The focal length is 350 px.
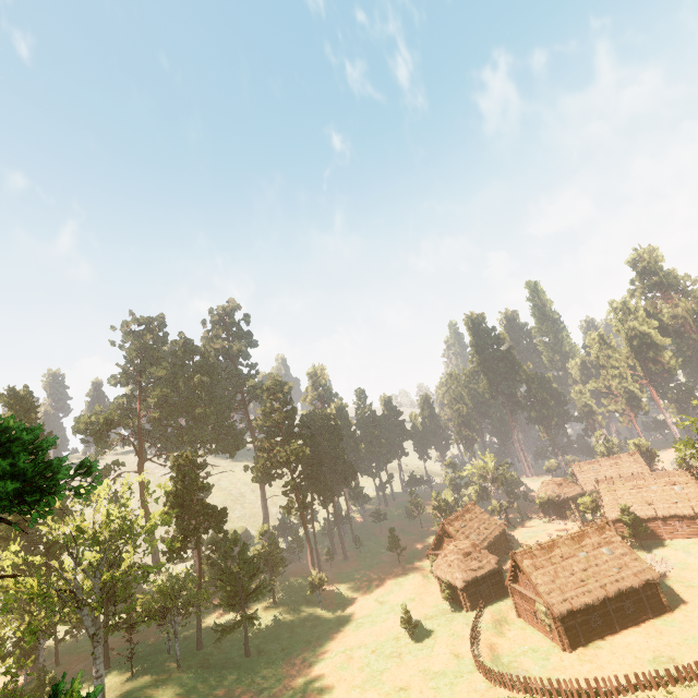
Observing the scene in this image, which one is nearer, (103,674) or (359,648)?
(103,674)

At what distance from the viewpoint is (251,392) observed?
7638 centimetres

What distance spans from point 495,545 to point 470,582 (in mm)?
15849

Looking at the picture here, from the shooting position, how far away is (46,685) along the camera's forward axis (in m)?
37.2

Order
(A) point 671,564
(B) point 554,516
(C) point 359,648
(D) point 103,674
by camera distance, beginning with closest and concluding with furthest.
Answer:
(D) point 103,674, (C) point 359,648, (A) point 671,564, (B) point 554,516

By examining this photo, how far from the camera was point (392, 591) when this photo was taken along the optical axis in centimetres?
5206

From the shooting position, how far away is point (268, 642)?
4450 cm

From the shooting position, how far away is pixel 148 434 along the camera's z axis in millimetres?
66500

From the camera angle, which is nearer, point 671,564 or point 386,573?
point 671,564

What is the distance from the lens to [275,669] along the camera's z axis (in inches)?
1571

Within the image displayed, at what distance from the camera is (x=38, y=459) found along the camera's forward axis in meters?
10.5

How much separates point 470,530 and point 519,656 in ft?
71.6

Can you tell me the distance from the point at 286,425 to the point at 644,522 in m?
58.3

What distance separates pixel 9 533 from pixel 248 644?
40791 mm

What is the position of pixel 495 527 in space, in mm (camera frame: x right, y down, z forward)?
(24772, 30113, 58938)

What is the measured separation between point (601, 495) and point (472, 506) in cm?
1987

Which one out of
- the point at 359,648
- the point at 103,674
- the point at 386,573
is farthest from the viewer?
the point at 386,573

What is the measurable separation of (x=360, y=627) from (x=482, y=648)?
53.4ft

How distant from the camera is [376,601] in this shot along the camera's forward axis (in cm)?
5038

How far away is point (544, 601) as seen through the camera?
114 feet

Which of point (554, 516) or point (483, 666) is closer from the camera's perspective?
point (483, 666)

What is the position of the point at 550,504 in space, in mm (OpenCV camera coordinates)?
(39278, 30337, 68125)

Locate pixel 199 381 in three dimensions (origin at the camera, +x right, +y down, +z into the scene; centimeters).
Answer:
(-2908, 624, 6769)
